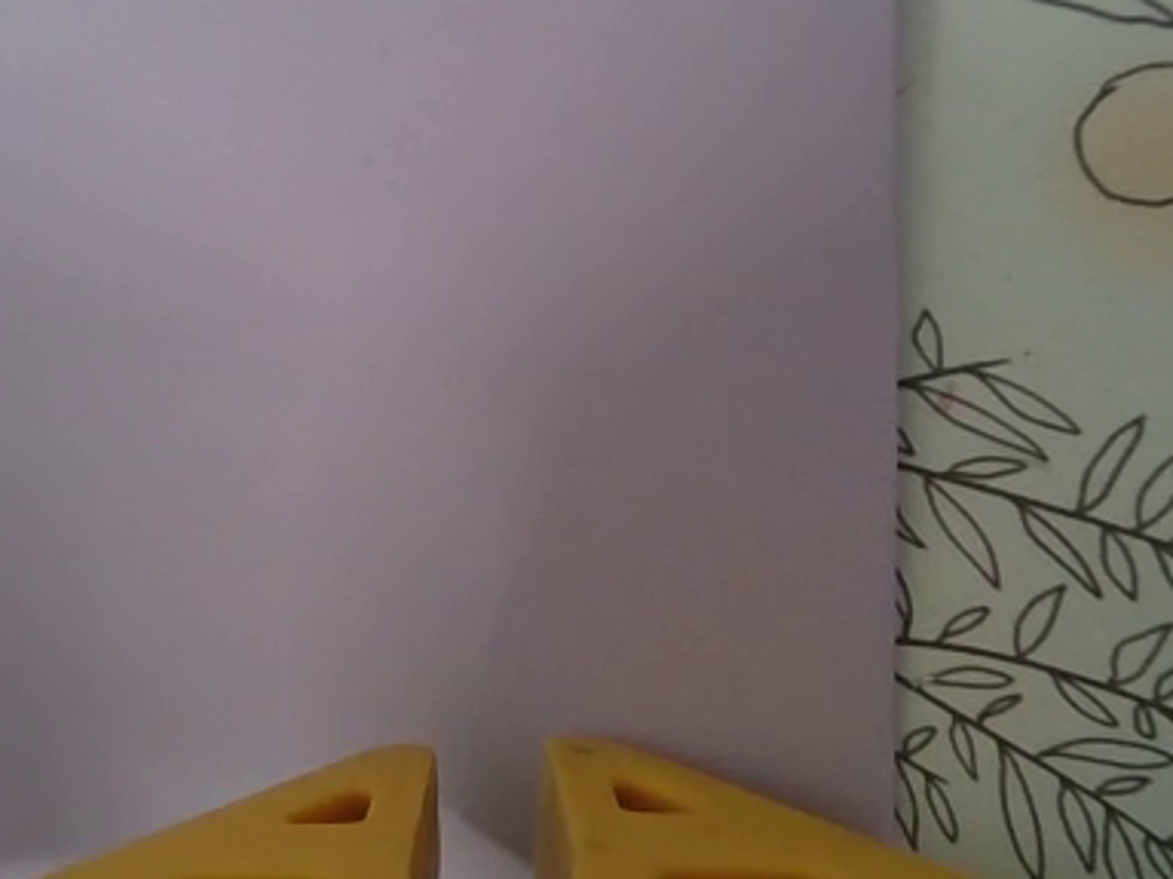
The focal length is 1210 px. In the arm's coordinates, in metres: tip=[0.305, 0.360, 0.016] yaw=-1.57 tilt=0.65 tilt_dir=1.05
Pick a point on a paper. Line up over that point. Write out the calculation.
Paper: pixel (405, 4)
Spot straight below the gripper: (513, 792)
Offset right in the picture ≈ -0.009 m
Offset up in the picture ≈ 0.061 m
Picture right, in the arm's axes = (cos(yaw), sin(yaw)) = (cos(-1.57), sin(-1.57)) = (0.001, -1.000)
Picture up, in the arm's axes = (-sin(yaw), cos(yaw)) = (1.000, 0.001)
Move = offset right · picture right + offset up · picture up = -0.009 · (0.001, -1.000) + 0.061 · (1.000, 0.001) = (0.061, 0.009) m
Target = tip + move = (0.305, 0.360) + (0.061, 0.009) = (0.366, 0.369) m
Distance to move = √(0.061² + 0.009²) = 0.062 m
Lined up to begin with (within 0.02 m)? 0.062 ≥ 0.02, so no
